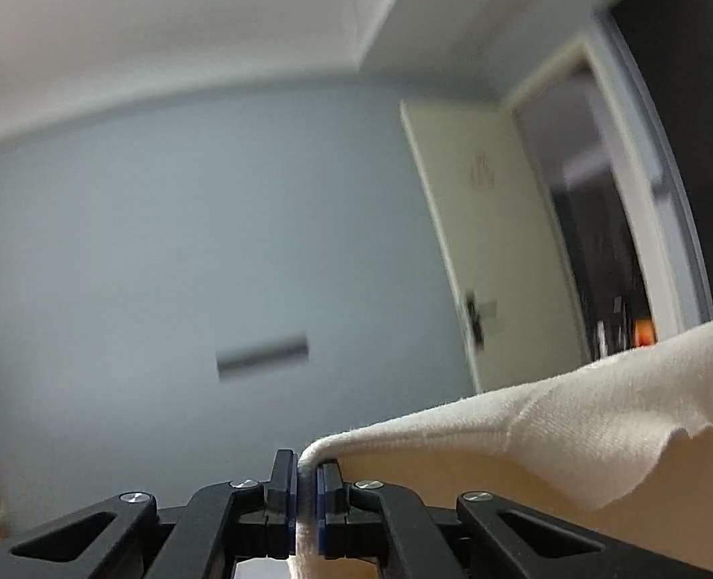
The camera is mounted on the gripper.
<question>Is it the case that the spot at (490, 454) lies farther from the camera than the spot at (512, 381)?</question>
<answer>No</answer>
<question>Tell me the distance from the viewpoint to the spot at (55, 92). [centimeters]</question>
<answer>211 cm</answer>
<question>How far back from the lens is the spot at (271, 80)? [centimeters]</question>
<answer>246 cm</answer>
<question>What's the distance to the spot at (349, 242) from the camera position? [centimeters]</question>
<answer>238 cm</answer>
